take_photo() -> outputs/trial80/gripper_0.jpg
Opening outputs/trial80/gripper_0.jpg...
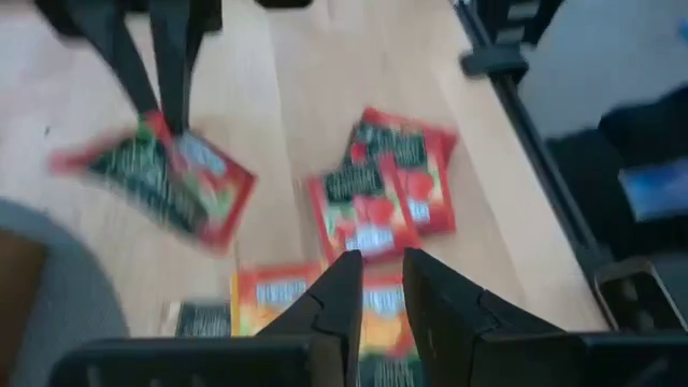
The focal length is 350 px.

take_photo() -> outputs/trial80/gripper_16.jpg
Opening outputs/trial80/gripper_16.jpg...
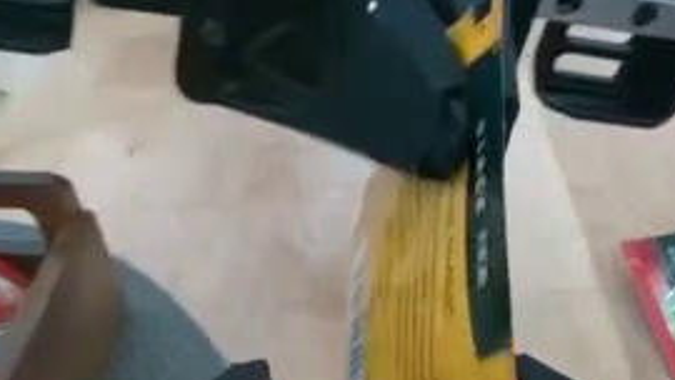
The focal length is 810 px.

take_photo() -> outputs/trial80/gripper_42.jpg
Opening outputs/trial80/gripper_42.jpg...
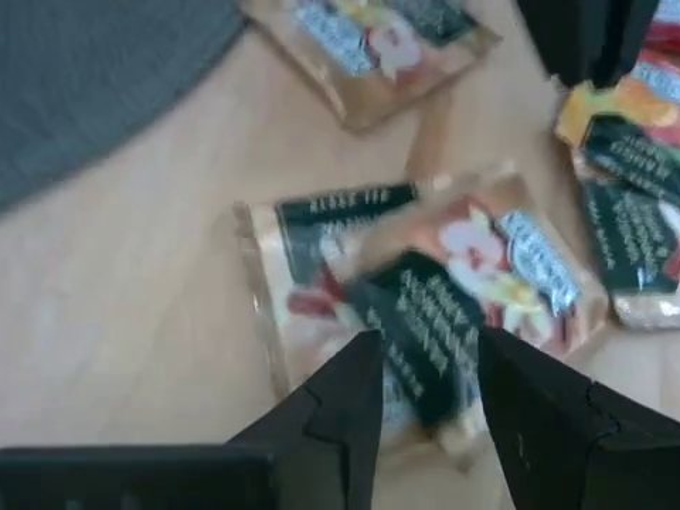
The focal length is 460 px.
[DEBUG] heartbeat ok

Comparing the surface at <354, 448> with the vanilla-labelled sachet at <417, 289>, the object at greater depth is the vanilla-labelled sachet at <417, 289>.
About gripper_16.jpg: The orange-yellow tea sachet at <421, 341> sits 10.9 centimeters from the camera.
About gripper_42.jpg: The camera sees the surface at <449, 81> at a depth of 16.1 centimeters.
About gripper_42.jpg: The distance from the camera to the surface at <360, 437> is 7.0 centimeters.
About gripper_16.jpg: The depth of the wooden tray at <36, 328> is 23.7 centimeters.
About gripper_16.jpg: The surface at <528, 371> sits 9.8 centimeters from the camera.
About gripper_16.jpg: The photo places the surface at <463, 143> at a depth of 11.1 centimeters.
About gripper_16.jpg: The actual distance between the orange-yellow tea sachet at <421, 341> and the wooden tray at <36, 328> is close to 16.4 centimeters.
